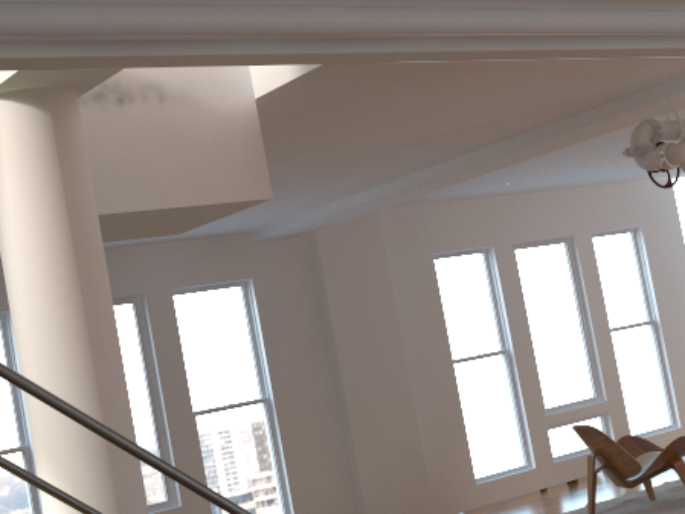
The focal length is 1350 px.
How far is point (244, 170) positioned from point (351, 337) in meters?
5.88

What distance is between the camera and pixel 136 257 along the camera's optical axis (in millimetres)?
10709

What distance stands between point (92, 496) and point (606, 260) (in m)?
10.1

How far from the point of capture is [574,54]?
152 inches

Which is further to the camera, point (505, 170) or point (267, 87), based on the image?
point (505, 170)

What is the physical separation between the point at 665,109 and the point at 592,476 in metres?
3.26

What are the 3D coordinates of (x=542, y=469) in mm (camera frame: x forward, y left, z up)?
(12651, -1882, -1996)

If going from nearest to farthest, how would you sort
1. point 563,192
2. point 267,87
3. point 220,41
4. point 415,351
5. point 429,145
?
1. point 220,41
2. point 267,87
3. point 429,145
4. point 415,351
5. point 563,192

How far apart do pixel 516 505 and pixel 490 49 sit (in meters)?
8.72

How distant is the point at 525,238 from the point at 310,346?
273 cm

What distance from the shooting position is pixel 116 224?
5.79 m

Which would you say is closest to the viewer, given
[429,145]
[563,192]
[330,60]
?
[330,60]

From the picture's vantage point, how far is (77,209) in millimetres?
4451

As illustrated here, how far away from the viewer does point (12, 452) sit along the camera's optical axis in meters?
9.98

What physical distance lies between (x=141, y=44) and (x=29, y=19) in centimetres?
36

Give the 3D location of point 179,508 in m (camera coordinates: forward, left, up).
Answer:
(10.56, 1.25, -1.94)

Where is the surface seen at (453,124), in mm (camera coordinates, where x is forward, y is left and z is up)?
(7512, -622, 740)

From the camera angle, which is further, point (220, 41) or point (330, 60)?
point (330, 60)

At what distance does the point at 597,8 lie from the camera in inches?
144

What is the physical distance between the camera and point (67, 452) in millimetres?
4341

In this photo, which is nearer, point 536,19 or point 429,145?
point 536,19

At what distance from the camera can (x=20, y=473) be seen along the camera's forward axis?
3705 mm

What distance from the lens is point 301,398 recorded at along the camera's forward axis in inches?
446
